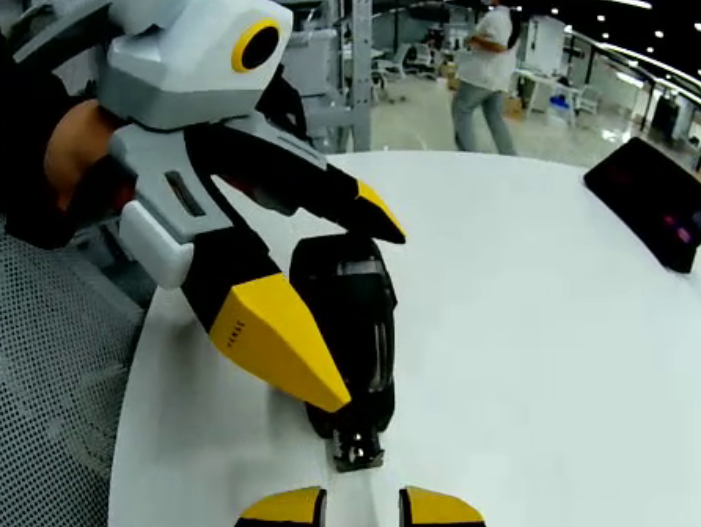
The real-world distance between point column 535, row 482 and the tape measure @ column 346, row 339 is approximately 13 cm.
The distance from the camera to the tape measure @ column 346, row 339 is 14 cm.
Looking at point column 296, row 114 and point column 374, row 526, the camera sits closer to point column 374, row 526.
Checking point column 546, row 274 against point column 602, row 312, the farther from the camera turns out to be point column 546, row 274.
Of point column 412, row 76 and point column 535, row 482, the one farther from the camera is point column 412, row 76.
The vector from point column 374, row 526 to point column 296, row 114 has a length of 106 cm.
